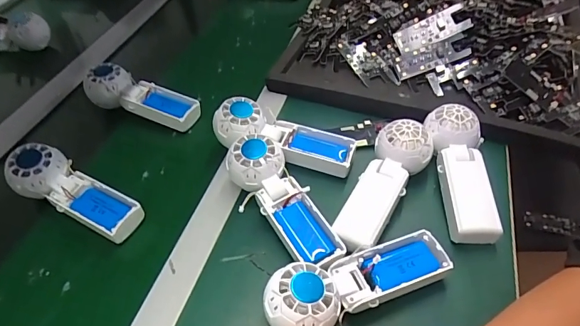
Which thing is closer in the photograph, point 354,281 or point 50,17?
point 354,281

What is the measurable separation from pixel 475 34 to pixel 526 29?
66mm

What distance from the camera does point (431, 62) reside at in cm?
58.1

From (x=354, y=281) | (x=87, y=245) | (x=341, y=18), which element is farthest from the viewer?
(x=341, y=18)

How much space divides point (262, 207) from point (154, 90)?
0.28m

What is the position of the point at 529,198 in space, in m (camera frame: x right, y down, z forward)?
(0.414, 0.063, 0.702)

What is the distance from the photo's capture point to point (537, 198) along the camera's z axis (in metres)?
0.70

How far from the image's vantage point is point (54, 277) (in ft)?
1.37

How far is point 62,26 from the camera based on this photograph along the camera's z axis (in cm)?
99.2

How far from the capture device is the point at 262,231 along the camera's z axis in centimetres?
43.1

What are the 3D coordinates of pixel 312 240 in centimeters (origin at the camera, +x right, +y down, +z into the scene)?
(2.2, 7.7, 40.4)

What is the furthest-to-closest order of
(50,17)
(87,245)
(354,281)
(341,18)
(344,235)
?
(50,17)
(341,18)
(87,245)
(344,235)
(354,281)

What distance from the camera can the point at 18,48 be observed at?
2.434 ft

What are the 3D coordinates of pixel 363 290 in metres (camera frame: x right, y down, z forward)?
(0.065, 0.113, 0.355)

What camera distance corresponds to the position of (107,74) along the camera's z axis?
576 millimetres

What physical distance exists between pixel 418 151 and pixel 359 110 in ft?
0.46

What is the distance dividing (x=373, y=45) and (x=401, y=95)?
0.10 m

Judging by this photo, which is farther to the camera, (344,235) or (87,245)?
(87,245)

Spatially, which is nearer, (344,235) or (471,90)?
(344,235)

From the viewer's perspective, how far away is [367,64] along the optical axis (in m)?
0.60

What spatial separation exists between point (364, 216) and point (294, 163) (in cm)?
11.6

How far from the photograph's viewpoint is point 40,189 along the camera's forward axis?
464 millimetres

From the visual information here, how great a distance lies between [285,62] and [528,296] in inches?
17.46
